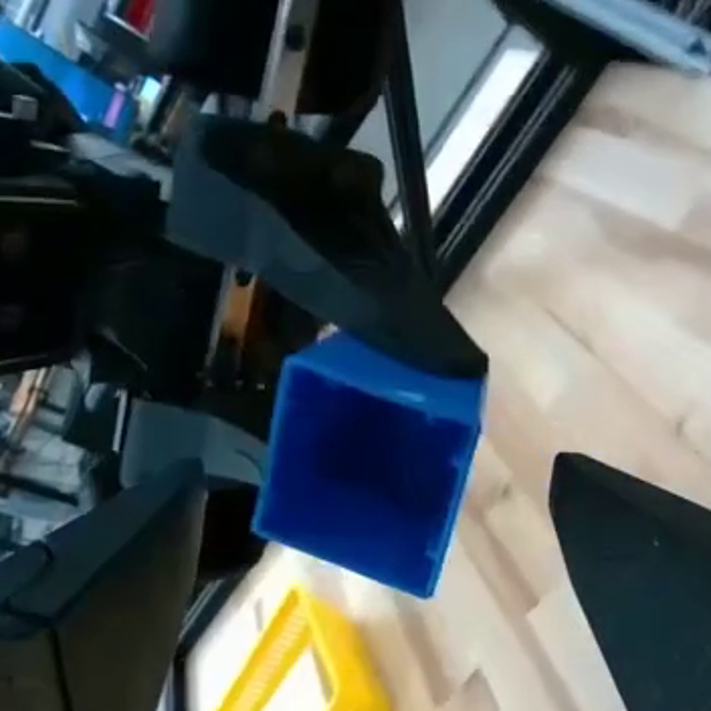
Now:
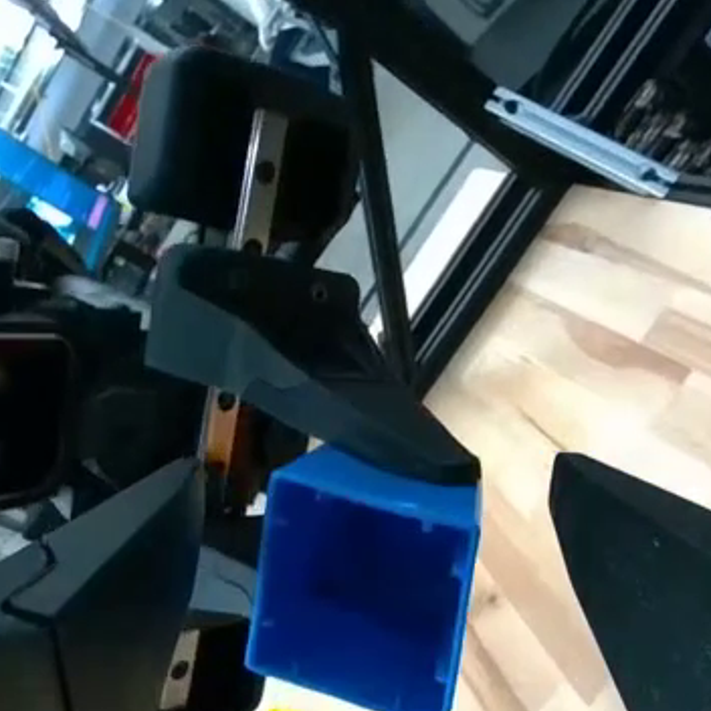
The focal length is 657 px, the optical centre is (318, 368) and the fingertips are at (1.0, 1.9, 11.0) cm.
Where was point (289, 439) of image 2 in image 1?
[304, 317]
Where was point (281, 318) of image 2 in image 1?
[302, 198]
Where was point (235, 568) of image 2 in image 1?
[245, 438]
